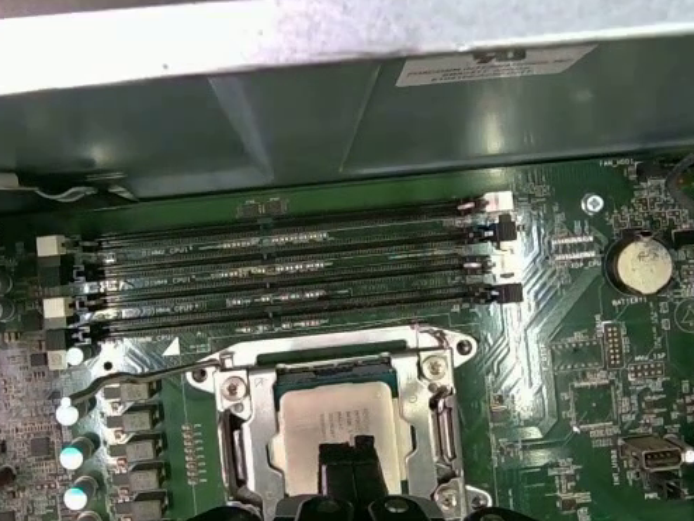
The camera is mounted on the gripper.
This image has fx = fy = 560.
From the viewpoint of this photo, the spot at pixel (415, 332) is 19.9 cm away.
The distance between the lens and the spot at pixel (208, 385) is 19.4 cm.
The spot at pixel (573, 197) sits 20.6 cm from the camera.
The scene depth at the spot at pixel (391, 403) is 19.3 cm.
The distance from the camera to the spot at pixel (37, 289) is 19.1 cm.
The spot at pixel (401, 271) appears at a camera distance of 19.8 cm.
As far as I can tell, the spot at pixel (582, 236) is 20.6 cm from the camera.
